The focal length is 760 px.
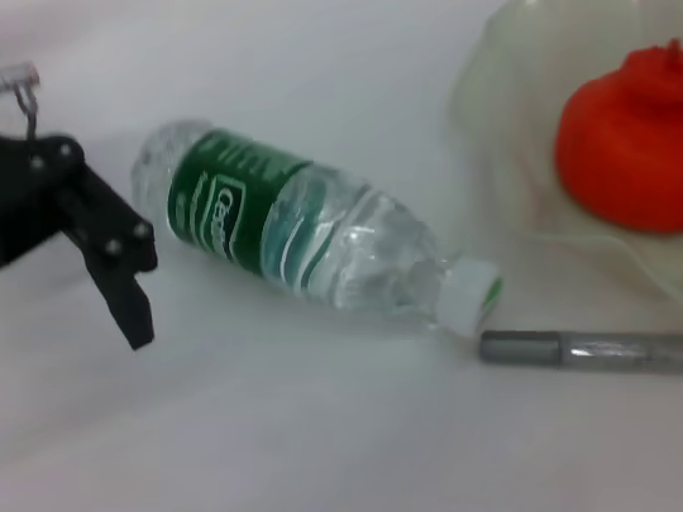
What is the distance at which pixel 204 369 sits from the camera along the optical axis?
0.345 meters

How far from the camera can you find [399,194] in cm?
39.8

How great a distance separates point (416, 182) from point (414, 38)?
0.410ft

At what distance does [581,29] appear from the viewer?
0.400 m

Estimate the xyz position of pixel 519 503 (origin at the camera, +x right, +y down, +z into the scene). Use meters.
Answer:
(0.067, 0.093, 0.291)

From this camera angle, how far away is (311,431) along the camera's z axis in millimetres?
320

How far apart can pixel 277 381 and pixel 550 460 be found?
11.8 cm

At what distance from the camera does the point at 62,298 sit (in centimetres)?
38.2

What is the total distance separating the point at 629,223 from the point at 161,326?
22.3 cm

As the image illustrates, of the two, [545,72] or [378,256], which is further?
[545,72]

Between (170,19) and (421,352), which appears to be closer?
(421,352)

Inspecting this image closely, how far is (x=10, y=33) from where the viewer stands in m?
0.540

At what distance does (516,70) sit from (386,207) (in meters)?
0.122

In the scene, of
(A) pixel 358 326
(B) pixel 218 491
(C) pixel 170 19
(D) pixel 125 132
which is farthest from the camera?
(C) pixel 170 19

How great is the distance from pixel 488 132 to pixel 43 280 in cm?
23.3

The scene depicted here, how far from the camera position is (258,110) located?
1.492 feet

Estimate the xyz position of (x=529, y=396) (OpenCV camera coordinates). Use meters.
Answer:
(0.077, 0.058, 0.318)

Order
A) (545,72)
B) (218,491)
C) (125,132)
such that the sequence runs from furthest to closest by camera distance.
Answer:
(125,132) > (545,72) > (218,491)

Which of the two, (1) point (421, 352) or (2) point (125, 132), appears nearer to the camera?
(1) point (421, 352)

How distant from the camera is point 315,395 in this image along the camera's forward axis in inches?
13.00

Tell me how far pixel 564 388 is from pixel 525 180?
113 mm

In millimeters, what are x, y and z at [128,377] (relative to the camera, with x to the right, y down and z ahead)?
(-96, 55, 348)

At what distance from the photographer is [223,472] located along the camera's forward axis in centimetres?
31.3
